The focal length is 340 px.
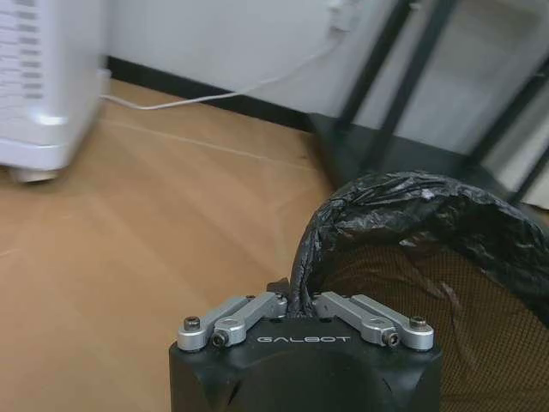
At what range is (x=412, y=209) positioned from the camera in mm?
223

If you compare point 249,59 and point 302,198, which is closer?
point 302,198

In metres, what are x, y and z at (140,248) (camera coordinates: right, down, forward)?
(-0.210, 0.058, 0.522)

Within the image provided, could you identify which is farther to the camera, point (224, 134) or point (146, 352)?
point (224, 134)

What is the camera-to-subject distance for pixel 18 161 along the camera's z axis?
0.48 m

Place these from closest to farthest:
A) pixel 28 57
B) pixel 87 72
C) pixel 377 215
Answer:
pixel 377 215 → pixel 28 57 → pixel 87 72

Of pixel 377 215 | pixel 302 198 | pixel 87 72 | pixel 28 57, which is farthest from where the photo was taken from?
pixel 302 198

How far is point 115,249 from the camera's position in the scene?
0.50 m

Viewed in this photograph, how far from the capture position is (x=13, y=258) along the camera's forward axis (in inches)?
17.20

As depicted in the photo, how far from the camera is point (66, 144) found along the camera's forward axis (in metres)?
0.51

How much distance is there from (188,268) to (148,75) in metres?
0.64

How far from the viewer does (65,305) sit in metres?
0.41

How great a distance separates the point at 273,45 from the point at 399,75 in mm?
393

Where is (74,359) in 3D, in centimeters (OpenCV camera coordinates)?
(-22.6, 16.5, 37.4)

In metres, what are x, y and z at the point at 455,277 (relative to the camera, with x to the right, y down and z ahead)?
(0.135, 0.050, 0.253)

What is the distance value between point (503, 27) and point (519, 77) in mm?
195

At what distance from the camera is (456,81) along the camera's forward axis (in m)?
1.05

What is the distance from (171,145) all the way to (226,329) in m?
0.69

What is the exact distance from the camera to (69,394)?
348 millimetres

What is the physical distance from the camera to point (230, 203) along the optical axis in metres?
0.68

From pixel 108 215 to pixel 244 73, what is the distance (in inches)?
23.29

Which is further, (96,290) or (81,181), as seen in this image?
(81,181)

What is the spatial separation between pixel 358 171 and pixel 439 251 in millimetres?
576
